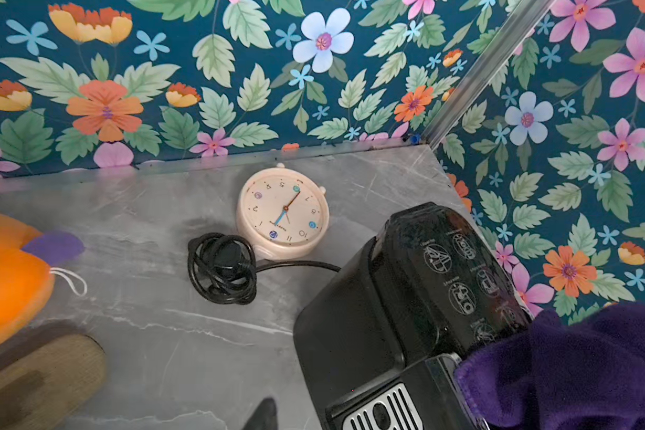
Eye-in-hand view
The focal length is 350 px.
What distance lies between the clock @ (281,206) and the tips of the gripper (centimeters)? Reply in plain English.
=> The straight-line distance between the gripper tips and the clock @ (281,206) is 41 cm.
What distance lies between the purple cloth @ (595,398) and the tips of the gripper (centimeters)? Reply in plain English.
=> The straight-line distance between the gripper tips and the purple cloth @ (595,398) is 14 cm.
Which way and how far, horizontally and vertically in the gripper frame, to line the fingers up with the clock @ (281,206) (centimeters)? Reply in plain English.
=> The sideways and vertical offset from the gripper's axis to the clock @ (281,206) is 12 cm left and 12 cm down.
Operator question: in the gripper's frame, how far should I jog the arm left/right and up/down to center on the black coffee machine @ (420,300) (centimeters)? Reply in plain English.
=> The sideways and vertical offset from the gripper's axis to the black coffee machine @ (420,300) is 4 cm right and 9 cm down.
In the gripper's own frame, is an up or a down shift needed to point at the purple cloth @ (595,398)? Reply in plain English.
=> In the gripper's own frame, the vertical direction toward the purple cloth @ (595,398) is down.
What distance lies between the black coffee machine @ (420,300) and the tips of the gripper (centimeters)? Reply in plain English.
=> The straight-line distance between the gripper tips and the black coffee machine @ (420,300) is 17 cm.
